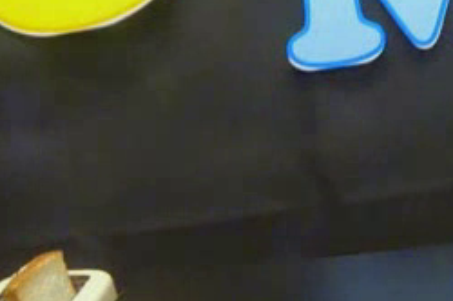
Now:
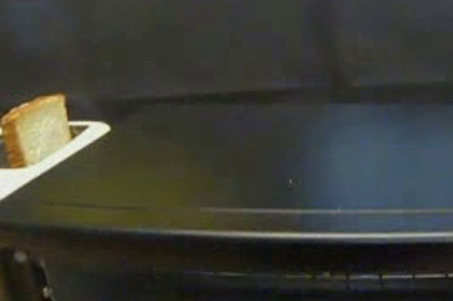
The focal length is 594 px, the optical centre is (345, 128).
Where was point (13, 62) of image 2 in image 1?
[11, 203]
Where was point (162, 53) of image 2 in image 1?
[156, 185]
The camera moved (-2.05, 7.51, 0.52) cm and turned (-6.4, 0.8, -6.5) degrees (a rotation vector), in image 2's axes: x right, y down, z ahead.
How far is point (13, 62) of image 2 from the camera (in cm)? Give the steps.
Match in image 1: (11, 203)
Lens distortion: too large to triangulate
Estimated depth ~ 63.4 cm
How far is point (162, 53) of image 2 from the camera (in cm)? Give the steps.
Match in image 1: (156, 185)
Lens distortion: too large to triangulate
Estimated depth ~ 65.2 cm
